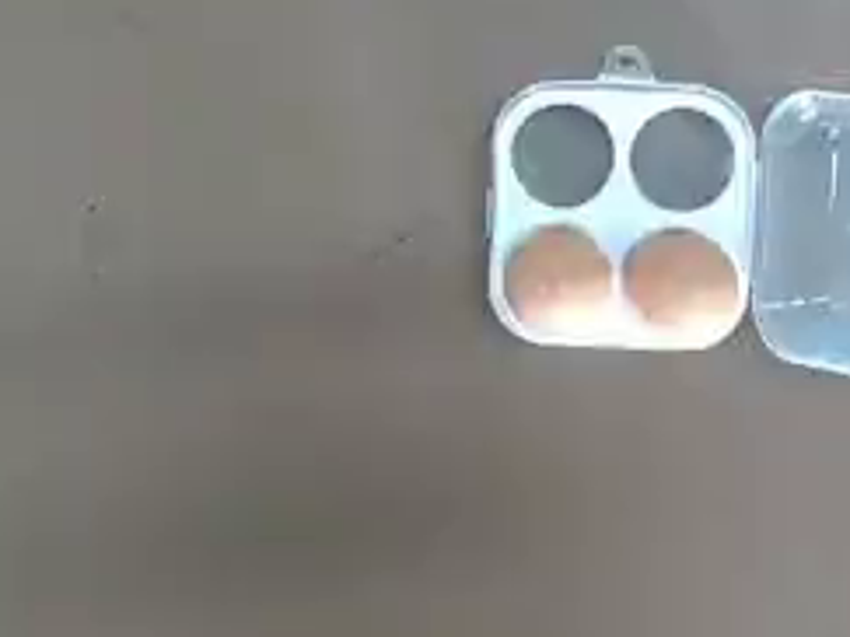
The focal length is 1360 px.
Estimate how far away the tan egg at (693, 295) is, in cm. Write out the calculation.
Real size ≈ 4.9 cm
Opposite edges: (641, 243), (730, 332)
Size in pixels = √((730 - 641)² + (332 - 243)²) = 126 px
Distance from the camera = focal length · real size / size in pixels = 1360 · 4.9 / 126 = 52.9 cm
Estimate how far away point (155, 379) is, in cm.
58.5
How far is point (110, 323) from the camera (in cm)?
58.2
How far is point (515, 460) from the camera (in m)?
0.581
